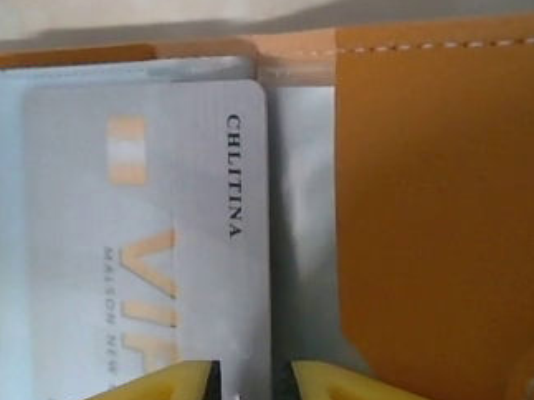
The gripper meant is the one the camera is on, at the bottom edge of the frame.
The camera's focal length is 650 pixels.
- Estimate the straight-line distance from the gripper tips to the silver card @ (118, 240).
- 3.4 centimetres
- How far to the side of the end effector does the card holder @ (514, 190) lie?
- 2.8 centimetres to the right
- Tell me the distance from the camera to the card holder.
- 7.1 centimetres
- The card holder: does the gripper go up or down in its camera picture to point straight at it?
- up
